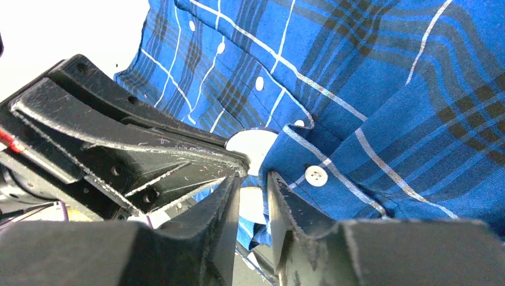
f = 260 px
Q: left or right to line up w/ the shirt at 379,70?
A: Going by the photo, right.
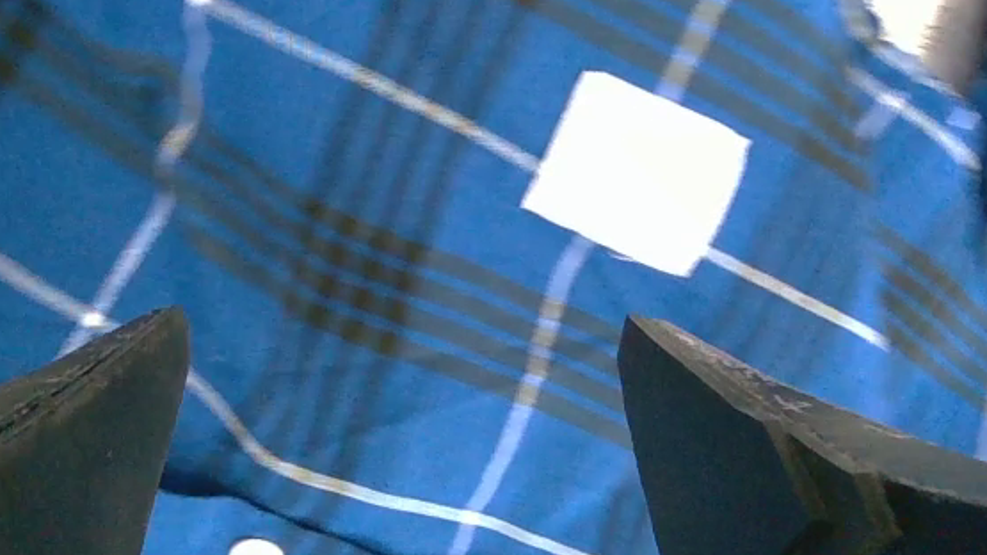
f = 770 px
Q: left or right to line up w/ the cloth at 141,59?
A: Going by the photo, left.
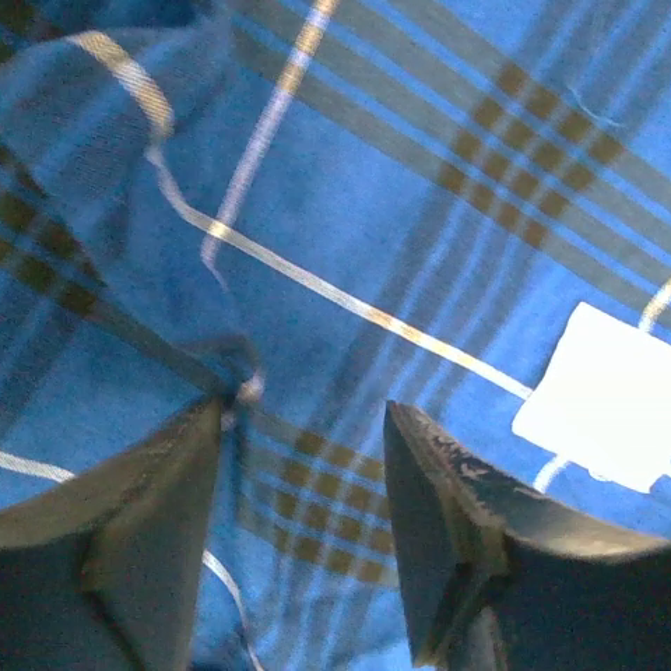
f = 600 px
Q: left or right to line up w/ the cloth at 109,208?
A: Going by the photo, left.
